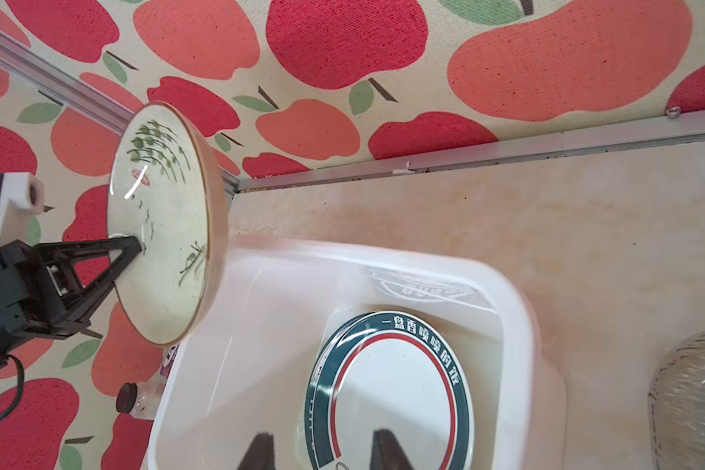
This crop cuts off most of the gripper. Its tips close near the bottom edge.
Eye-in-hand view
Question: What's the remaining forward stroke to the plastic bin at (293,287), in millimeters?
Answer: 318 millimeters

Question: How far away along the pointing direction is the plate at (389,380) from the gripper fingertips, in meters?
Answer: 0.220 meters

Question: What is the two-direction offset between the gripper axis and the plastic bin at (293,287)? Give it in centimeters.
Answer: Left by 2.9 centimeters and down by 16.1 centimeters

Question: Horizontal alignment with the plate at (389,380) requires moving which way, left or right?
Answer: Right

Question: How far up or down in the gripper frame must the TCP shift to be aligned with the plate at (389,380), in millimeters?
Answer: Down by 199 millimeters

